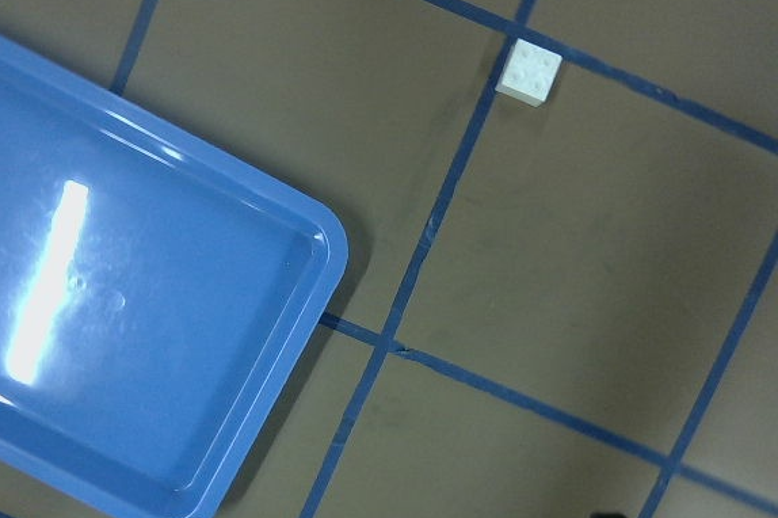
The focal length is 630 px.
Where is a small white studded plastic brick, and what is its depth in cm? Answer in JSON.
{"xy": [531, 67], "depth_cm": 42.3}
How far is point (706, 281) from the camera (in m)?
0.46
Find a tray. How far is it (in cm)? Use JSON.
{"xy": [122, 290], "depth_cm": 46.1}
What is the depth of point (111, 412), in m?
0.47
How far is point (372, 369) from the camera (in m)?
0.47
